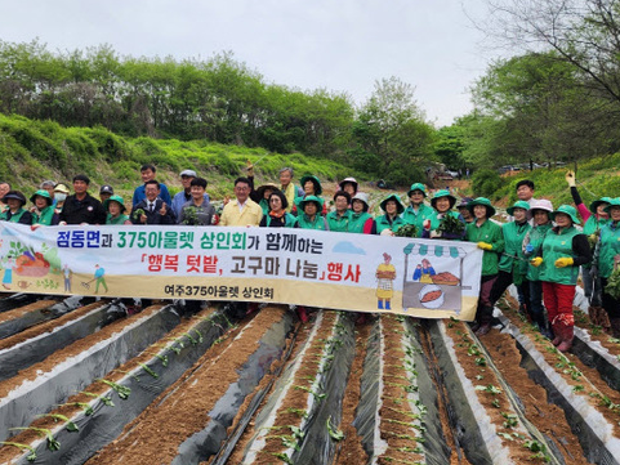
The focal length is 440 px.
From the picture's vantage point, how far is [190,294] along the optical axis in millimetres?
5710

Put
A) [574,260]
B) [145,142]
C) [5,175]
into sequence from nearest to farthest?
[574,260] → [5,175] → [145,142]

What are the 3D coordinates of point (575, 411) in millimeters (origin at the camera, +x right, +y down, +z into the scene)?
(2212, 1505, 4060)

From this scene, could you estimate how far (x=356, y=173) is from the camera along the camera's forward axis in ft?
133

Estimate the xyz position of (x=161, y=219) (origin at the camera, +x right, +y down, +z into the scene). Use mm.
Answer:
(-2130, -187, 6042)

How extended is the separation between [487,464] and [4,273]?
619cm

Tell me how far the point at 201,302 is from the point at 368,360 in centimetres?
256

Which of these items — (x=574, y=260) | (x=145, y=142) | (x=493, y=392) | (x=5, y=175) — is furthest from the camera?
(x=145, y=142)

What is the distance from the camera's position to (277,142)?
46.7 metres

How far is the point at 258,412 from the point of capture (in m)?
3.62

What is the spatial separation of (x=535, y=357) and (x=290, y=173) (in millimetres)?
4049

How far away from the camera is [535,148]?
26884 mm

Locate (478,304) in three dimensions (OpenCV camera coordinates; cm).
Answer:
(214, 92, 600)

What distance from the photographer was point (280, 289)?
5.78 m

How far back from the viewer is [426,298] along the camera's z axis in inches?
228

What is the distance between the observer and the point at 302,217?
619cm

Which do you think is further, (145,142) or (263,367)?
(145,142)

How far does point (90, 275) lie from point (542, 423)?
5.35m

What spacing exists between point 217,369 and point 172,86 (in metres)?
44.0

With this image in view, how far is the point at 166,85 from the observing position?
42392 millimetres

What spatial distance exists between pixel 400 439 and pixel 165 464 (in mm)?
1599

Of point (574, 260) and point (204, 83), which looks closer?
point (574, 260)

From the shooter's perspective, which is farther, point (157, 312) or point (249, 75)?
point (249, 75)
